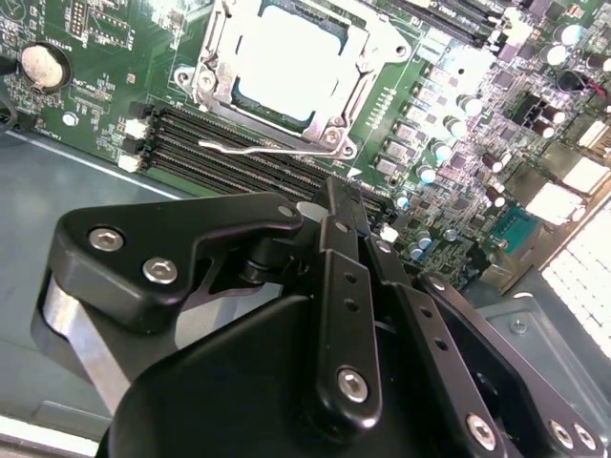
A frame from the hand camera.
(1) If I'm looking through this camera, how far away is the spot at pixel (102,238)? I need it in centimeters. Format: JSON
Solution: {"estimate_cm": 7.4}
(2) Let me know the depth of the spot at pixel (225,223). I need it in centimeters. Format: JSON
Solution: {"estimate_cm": 9.6}
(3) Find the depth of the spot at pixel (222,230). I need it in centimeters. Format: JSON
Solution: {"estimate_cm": 9.4}
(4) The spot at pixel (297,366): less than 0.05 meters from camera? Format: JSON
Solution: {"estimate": false}
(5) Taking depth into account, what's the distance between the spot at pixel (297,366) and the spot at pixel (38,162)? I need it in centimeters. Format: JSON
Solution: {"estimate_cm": 19.4}
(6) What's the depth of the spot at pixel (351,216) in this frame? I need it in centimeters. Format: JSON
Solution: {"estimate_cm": 13.7}
